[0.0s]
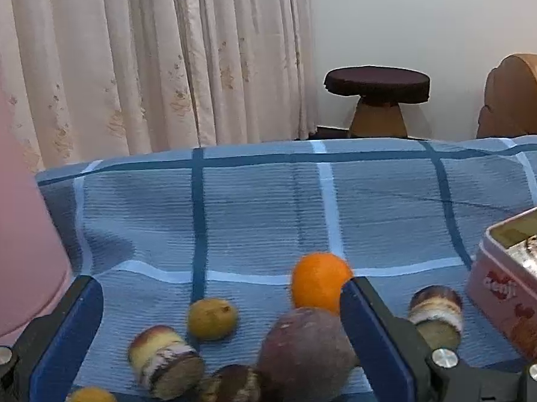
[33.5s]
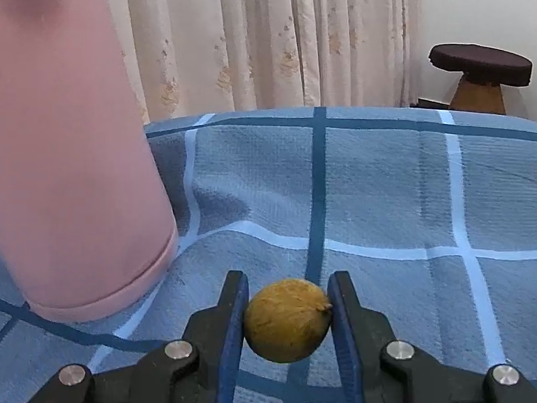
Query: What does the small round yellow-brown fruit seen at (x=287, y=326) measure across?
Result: Around 2.6 centimetres
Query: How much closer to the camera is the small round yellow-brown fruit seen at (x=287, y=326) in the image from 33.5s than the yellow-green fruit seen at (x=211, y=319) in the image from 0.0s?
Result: 10.6 centimetres
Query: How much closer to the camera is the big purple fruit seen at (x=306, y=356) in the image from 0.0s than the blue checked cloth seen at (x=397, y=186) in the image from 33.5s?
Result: 11.0 centimetres
